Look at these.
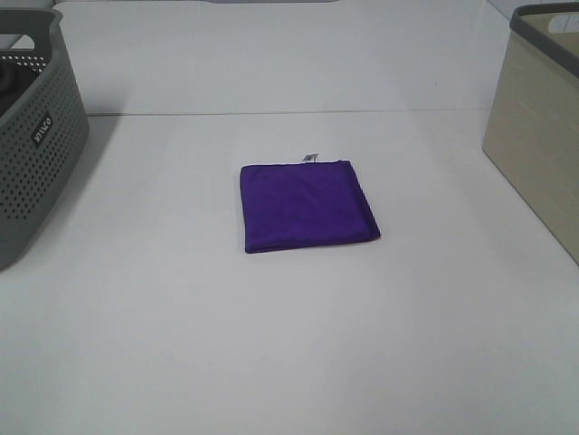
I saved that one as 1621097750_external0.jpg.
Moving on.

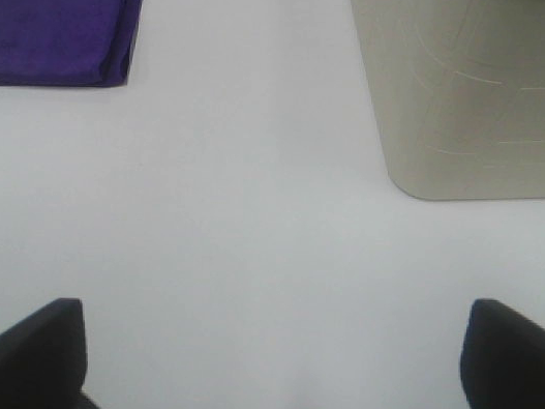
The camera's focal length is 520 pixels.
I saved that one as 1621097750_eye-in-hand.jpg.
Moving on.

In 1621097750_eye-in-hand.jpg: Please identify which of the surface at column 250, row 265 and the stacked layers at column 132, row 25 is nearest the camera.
the surface at column 250, row 265
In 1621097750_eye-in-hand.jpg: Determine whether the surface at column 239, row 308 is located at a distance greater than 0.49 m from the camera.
no
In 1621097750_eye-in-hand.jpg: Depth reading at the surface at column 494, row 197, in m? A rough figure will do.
0.39 m
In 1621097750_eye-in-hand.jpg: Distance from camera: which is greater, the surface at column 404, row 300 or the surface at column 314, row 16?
the surface at column 314, row 16
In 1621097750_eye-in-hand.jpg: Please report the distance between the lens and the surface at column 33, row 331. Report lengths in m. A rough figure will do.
0.10 m
